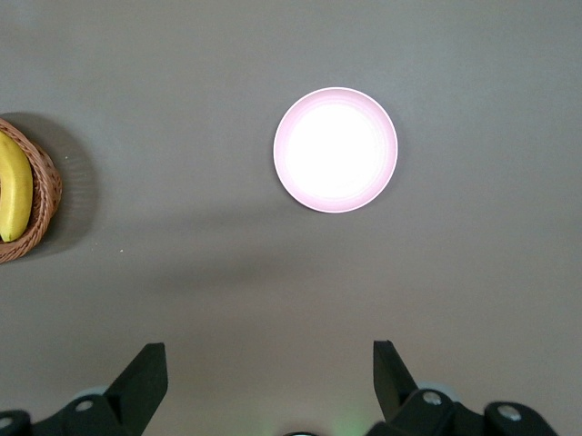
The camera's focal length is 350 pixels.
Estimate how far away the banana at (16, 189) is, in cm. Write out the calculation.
Physical size ≈ 15.7 cm
Edge pixels: (16, 143), (16, 239)
Size in the image = 239 − 143 = 96 px
Depth = focal length × physical size ÷ size in the image = 350 × 15.7 ÷ 96 = 57.2 cm
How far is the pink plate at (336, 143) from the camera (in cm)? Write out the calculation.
Physical size ≈ 19.7 cm
Edge pixels: (335, 87), (335, 212)
Size in the image = 212 − 87 = 125 px
Depth = focal length × physical size ÷ size in the image = 350 × 19.7 ÷ 125 = 55.2 cm
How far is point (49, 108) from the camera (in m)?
0.585
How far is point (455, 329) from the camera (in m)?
0.627
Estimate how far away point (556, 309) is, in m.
0.613
